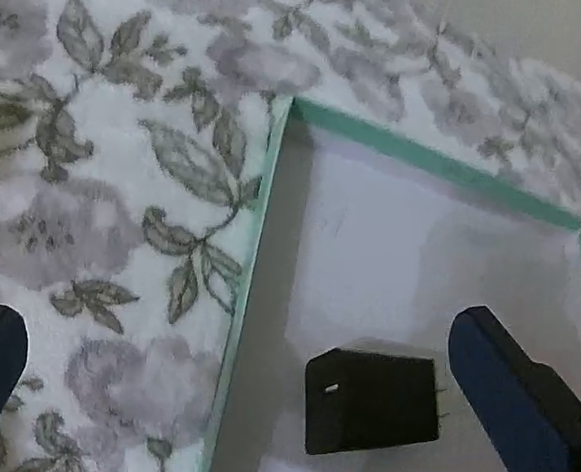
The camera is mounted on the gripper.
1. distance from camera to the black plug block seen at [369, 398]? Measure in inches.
7.4 inches
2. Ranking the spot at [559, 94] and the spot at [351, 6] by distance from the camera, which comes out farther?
The spot at [559, 94]
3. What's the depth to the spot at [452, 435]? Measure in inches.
9.0 inches
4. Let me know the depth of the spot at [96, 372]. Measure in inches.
7.2 inches
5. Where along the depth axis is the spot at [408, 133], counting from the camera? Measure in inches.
12.4 inches
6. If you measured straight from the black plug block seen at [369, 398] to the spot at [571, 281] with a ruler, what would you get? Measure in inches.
8.0 inches
